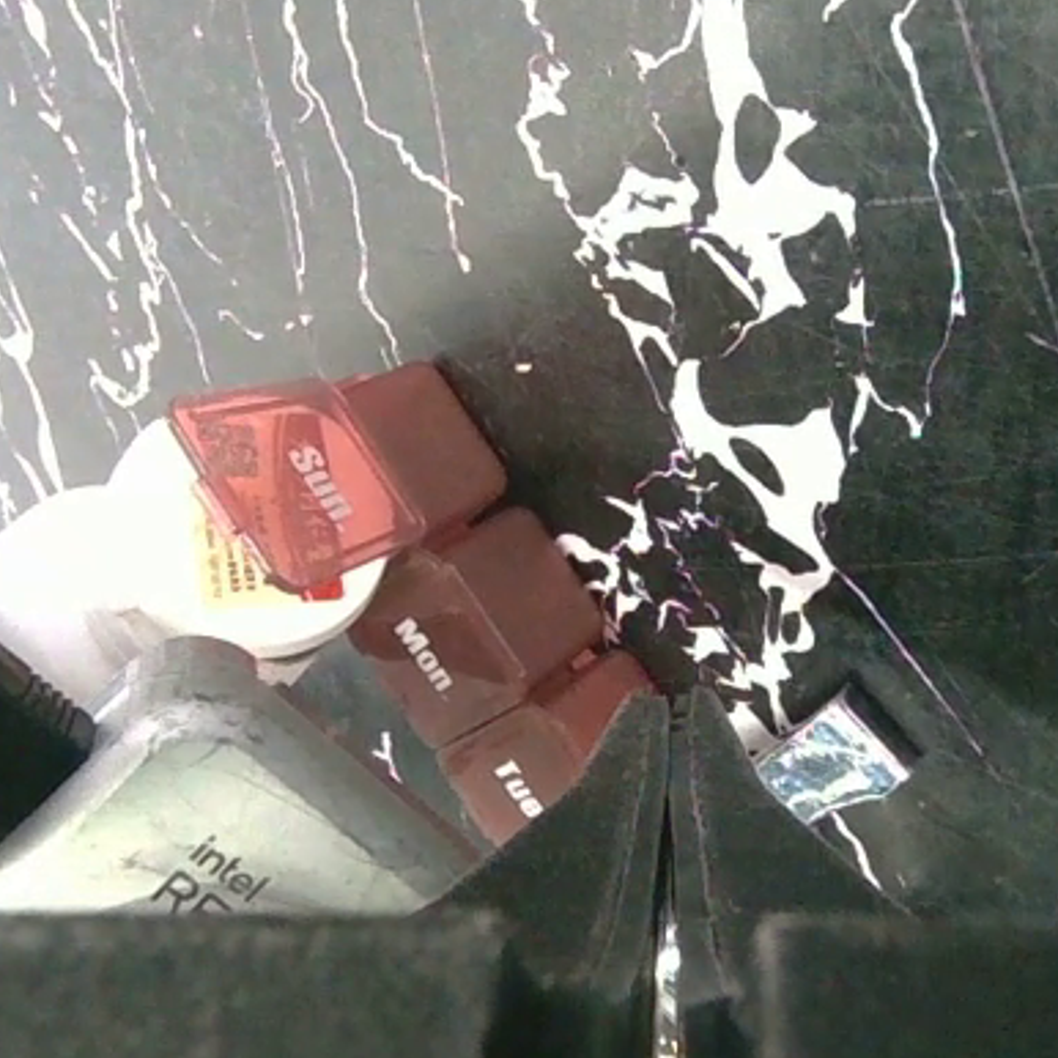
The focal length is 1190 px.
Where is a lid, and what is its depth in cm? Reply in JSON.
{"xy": [300, 486], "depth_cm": 17.4}
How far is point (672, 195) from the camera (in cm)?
14.9
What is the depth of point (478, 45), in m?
0.157
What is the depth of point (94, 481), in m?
0.306
